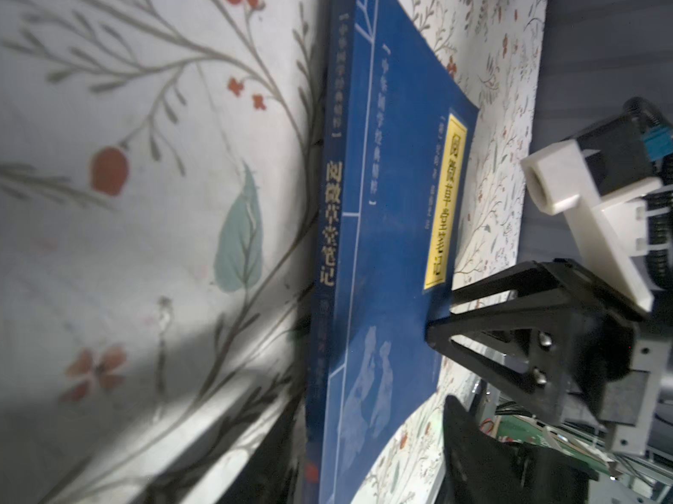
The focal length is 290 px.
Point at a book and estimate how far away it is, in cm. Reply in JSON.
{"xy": [399, 122], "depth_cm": 11.0}
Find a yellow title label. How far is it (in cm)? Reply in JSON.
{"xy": [456, 131], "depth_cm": 16.1}
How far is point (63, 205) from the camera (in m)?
0.050
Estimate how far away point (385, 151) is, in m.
0.104
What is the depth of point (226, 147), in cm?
7.2
